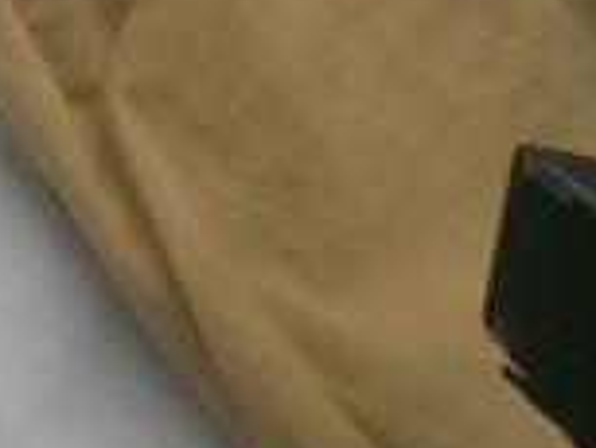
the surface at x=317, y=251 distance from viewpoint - 137 millimeters
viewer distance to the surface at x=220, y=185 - 140 millimeters
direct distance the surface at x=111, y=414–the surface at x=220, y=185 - 45 millimeters
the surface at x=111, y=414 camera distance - 146 millimeters
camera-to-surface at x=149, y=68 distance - 143 millimeters
